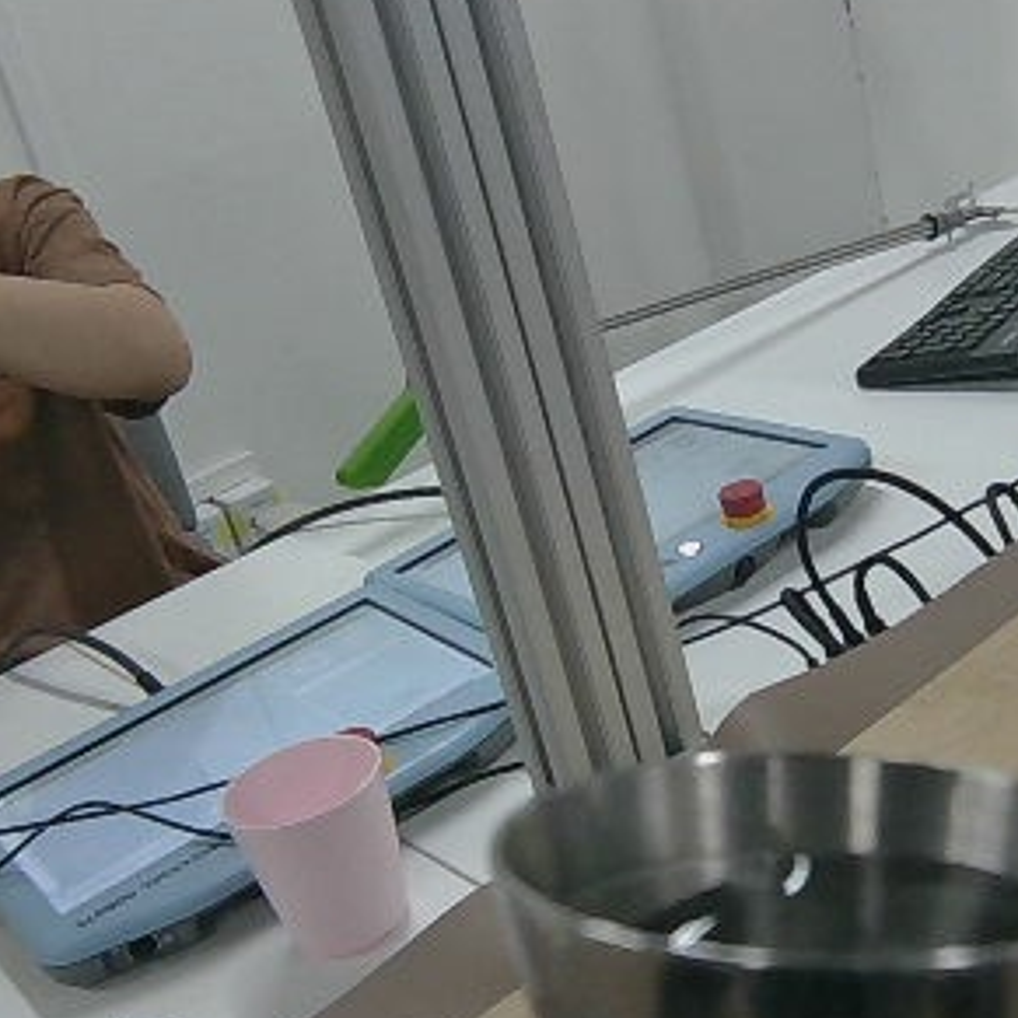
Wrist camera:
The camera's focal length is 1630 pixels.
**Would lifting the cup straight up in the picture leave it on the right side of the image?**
No

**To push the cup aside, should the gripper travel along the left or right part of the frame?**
Left

